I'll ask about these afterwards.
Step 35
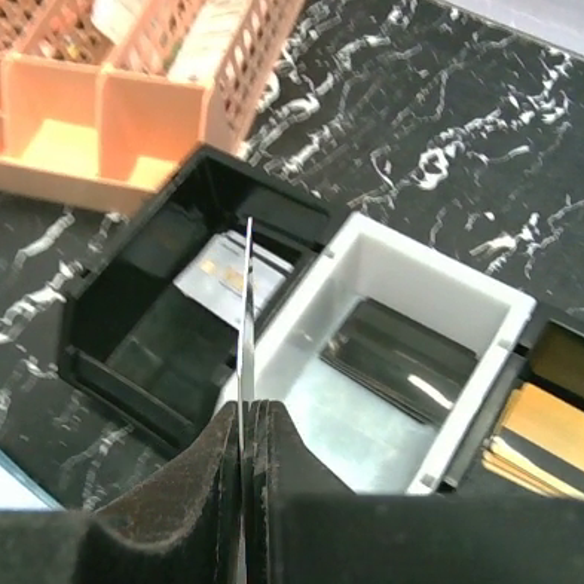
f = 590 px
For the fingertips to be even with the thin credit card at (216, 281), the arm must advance 228 millimeters.
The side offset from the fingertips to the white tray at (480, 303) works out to 129 millimeters right.
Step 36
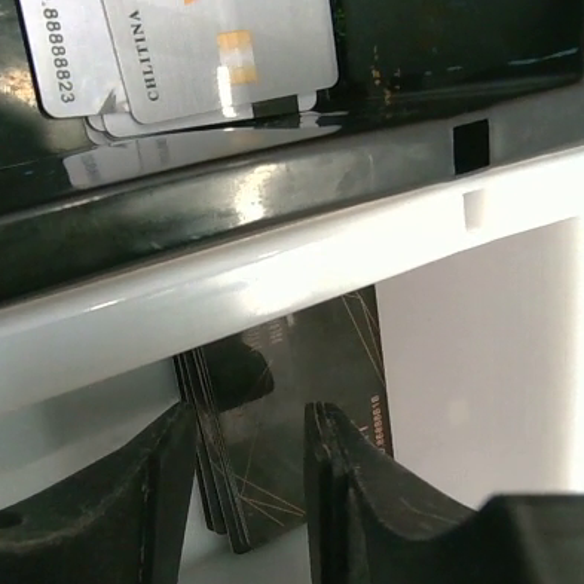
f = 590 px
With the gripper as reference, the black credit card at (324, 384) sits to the right.
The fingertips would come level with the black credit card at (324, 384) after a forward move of 18 millimeters.
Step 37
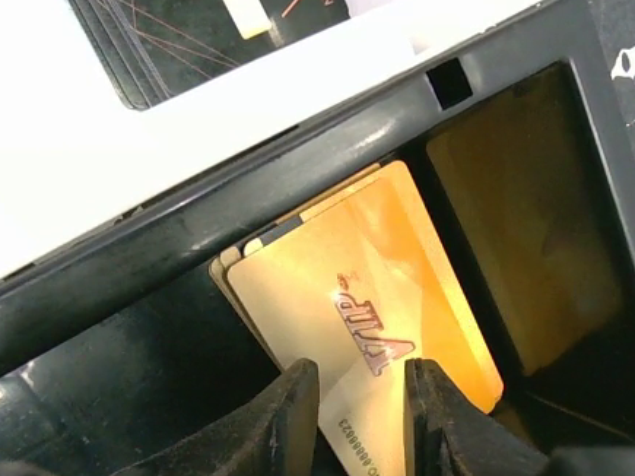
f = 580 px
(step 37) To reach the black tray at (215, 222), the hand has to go left.
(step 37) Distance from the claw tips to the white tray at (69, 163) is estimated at 90 millimeters.
